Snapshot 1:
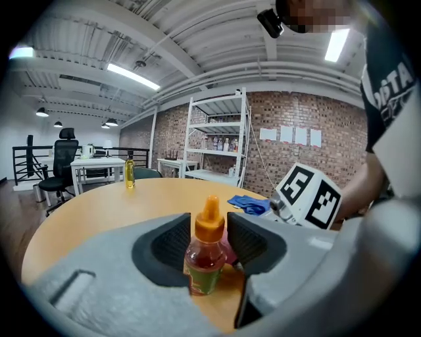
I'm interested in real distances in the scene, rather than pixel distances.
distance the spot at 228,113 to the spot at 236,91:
2.2 feet
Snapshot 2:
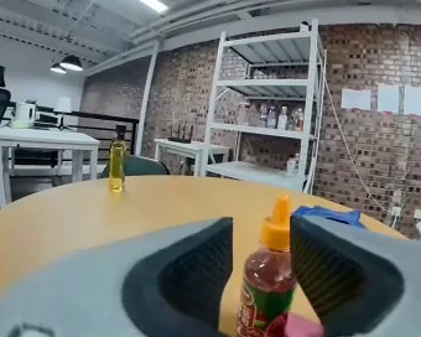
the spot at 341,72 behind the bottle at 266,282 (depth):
4.2 feet
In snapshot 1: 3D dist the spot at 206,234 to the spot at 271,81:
8.4 feet
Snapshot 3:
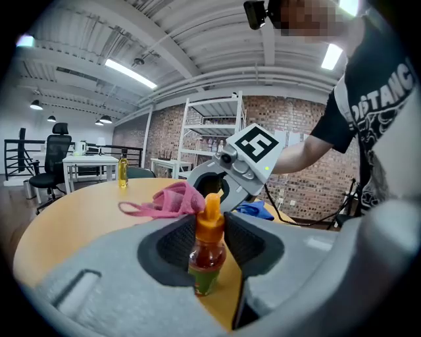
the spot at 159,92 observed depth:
7.2 feet
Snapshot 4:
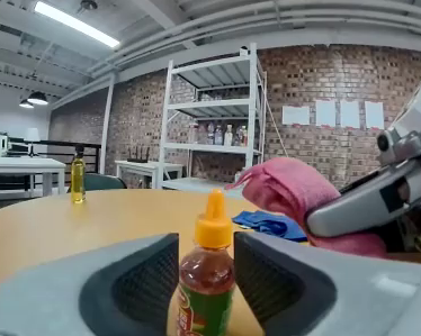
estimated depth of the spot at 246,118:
6.5 feet
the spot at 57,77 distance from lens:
10.0 feet
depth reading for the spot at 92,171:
10.7 feet
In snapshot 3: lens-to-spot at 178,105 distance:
8.3 feet
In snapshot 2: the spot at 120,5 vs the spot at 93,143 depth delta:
2.7 feet
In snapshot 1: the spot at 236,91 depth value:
4.1 feet
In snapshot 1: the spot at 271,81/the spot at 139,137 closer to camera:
the spot at 271,81
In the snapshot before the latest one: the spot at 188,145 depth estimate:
7.9 feet
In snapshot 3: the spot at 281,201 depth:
5.1 feet
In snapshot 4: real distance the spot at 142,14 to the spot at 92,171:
10.4 feet
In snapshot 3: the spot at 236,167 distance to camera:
0.5 feet
